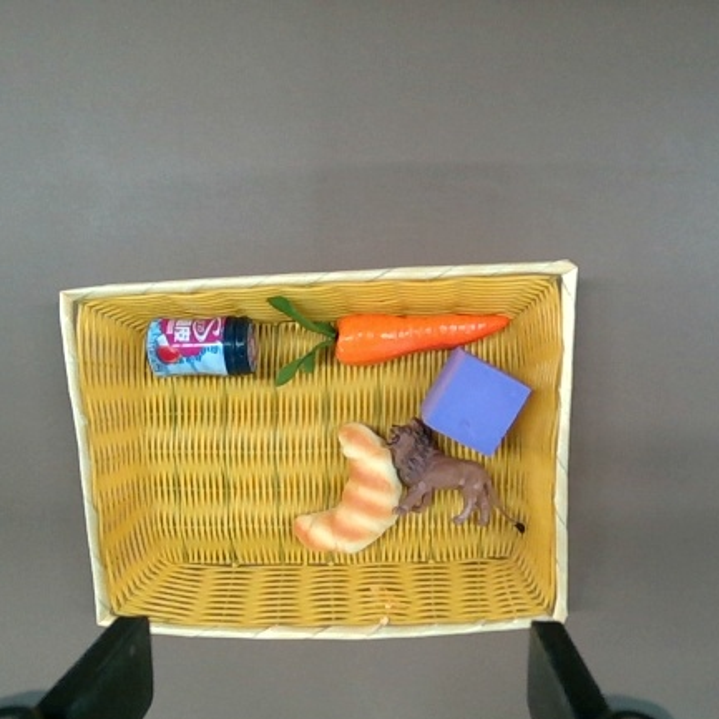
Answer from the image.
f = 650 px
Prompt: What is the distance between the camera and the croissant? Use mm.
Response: 534 millimetres from the camera.

